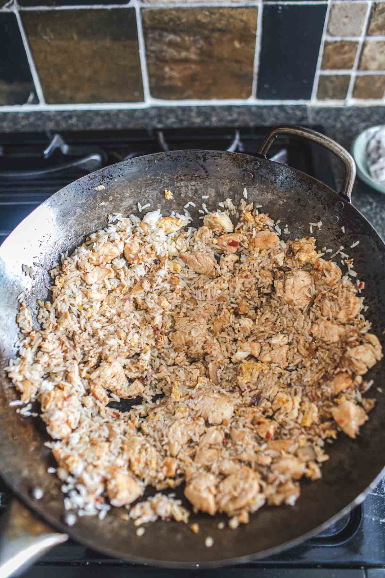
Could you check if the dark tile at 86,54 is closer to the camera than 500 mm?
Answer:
No.
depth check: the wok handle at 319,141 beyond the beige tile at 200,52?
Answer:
No.
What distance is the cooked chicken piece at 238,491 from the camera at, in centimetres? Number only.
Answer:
46.4
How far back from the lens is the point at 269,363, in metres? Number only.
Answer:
0.540
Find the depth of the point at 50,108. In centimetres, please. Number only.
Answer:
69.4
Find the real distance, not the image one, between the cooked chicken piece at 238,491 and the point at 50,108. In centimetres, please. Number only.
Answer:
44.3
